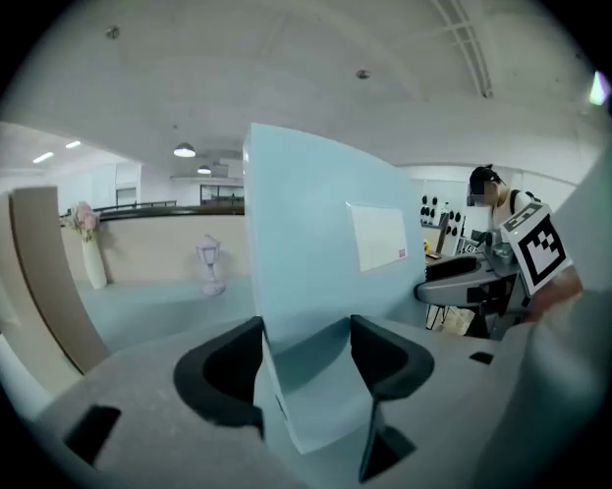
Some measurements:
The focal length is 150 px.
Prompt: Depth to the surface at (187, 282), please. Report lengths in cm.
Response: The distance from the camera to the surface at (187, 282) is 45.6 centimeters.

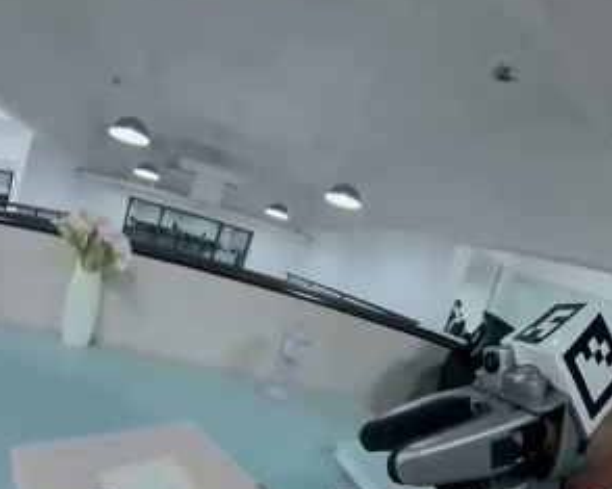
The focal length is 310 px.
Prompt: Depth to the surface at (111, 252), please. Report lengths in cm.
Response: The distance from the camera to the surface at (111, 252) is 54.8 centimeters.

